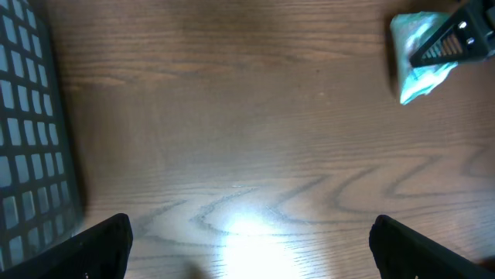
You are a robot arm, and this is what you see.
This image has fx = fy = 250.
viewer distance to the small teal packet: 352 millimetres
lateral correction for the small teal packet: right
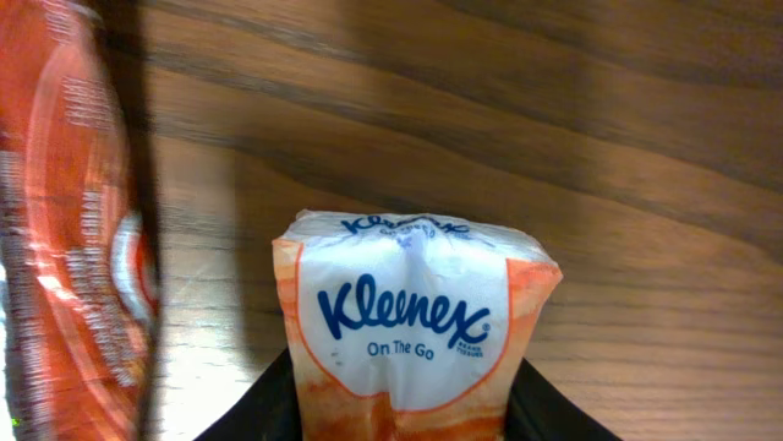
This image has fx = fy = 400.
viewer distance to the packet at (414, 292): 65 millimetres
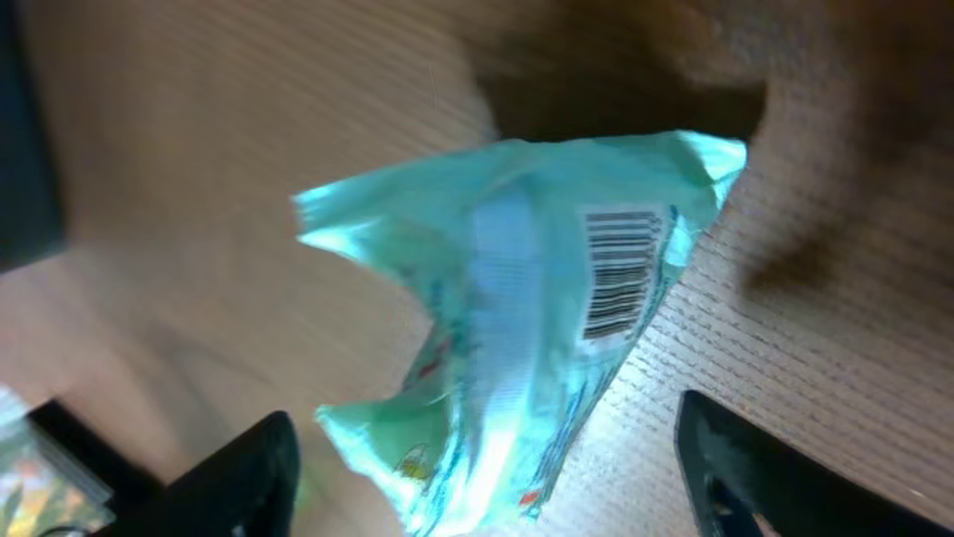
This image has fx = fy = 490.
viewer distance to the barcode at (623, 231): 92 millimetres
